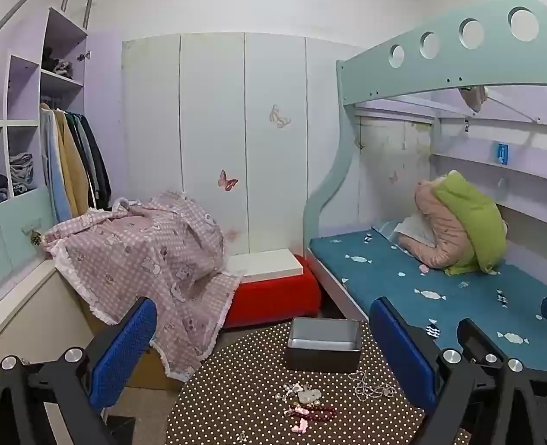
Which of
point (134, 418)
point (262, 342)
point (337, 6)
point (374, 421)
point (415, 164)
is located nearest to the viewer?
point (374, 421)

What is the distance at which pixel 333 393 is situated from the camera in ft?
1.33

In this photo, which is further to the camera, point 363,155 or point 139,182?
point 363,155

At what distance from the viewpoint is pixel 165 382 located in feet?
3.43

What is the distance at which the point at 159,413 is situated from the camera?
3.036 feet

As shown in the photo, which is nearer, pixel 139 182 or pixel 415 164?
pixel 139 182

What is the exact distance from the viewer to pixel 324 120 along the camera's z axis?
1.64 meters

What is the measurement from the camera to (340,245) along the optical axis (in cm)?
171.3

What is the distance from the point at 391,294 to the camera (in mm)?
1167

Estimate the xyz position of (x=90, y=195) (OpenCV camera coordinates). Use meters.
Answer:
(-0.928, -0.140, 1.118)

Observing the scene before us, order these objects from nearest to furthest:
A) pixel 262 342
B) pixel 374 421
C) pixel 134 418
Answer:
pixel 374 421, pixel 262 342, pixel 134 418

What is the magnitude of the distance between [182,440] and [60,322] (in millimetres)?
768

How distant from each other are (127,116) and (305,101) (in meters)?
1.11

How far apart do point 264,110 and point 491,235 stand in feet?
5.07

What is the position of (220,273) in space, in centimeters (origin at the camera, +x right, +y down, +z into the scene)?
(-30.4, 29.4, 147.9)

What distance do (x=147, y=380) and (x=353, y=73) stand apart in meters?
2.05

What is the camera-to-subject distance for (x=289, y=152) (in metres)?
1.65

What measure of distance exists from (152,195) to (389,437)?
1627 millimetres

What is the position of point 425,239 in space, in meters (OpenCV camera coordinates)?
(0.929, 0.100, 1.430)

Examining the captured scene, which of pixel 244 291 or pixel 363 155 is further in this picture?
pixel 363 155

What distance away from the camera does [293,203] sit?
1.76 m

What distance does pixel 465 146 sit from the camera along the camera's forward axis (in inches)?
60.27

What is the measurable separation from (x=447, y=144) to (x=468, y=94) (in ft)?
3.89
